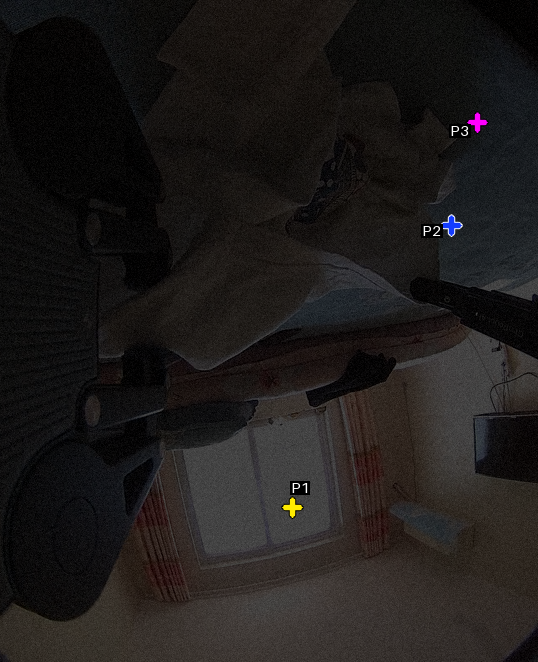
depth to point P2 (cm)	35.1
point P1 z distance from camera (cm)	254.1
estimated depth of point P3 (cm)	16.5
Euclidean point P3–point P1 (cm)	307.7
